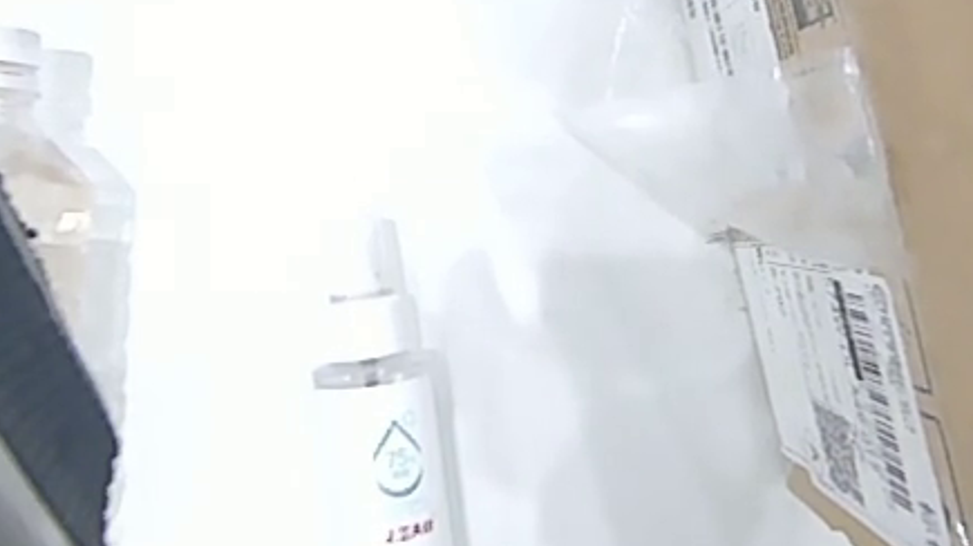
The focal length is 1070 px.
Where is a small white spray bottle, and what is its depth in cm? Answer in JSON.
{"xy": [383, 419], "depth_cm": 33.6}
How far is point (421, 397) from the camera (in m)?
0.34
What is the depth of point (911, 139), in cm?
22.4
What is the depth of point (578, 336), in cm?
38.2
